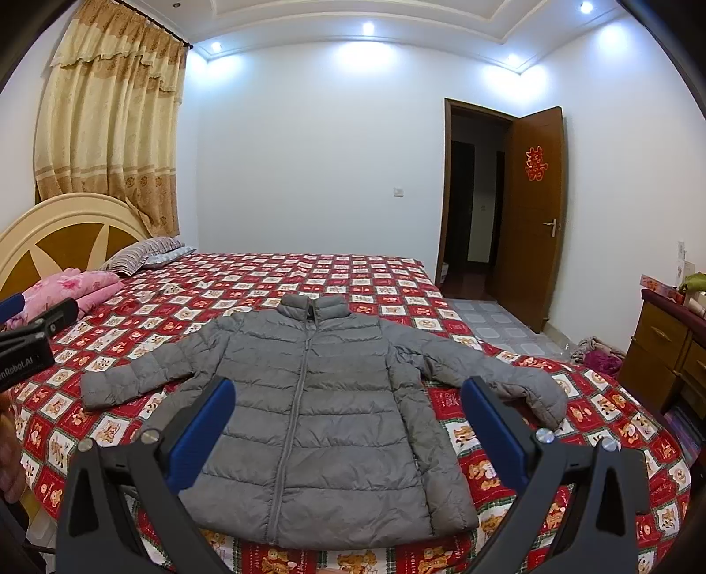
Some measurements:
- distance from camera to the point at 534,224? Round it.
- ~7 ft
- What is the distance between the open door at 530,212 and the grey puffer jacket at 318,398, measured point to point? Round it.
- ~9 ft
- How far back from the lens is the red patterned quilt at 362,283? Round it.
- ~4 ft
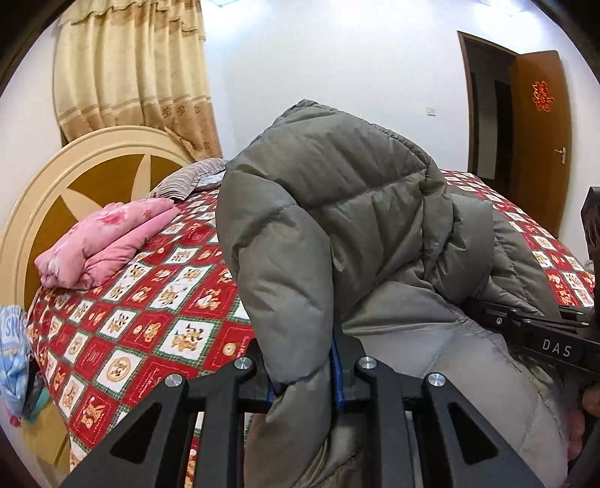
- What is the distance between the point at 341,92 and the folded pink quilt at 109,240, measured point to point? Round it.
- ~7 ft
